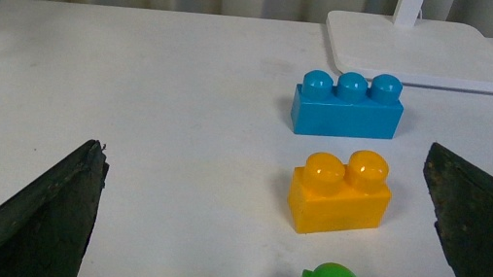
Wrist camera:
Which direction and how far sideways to align the fingertips with the yellow block at (339, 190)?
1. 70 mm to the left 2. 70 mm to the right
-> 2
up or down in the picture so the gripper points at the yellow block at (339, 190)
1. up 2. down
-> 2
How much farther forward along the gripper's pointing direction is the yellow block at (339, 190) than the fingertips?
1. 115 mm 2. 58 mm
-> 1
